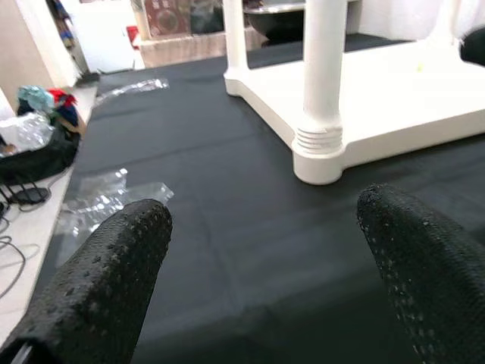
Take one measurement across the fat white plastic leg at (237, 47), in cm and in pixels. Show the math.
Real size ≈ 3.5 cm
Opposite edges: (226, 47), (245, 47)
Size in the image = 245 − 226 = 19 px
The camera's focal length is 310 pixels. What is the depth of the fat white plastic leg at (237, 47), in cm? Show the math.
Depth = focal length × real size / size in the image = 310 × 3.5 / 19 = 57.1 cm
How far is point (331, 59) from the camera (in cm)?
25.4
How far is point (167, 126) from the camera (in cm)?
48.7
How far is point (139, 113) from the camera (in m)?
0.549
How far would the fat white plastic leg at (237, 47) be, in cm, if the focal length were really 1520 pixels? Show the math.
Depth = focal length × real size / size in the image = 1520 × 3.5 / 19 = 280.0 cm
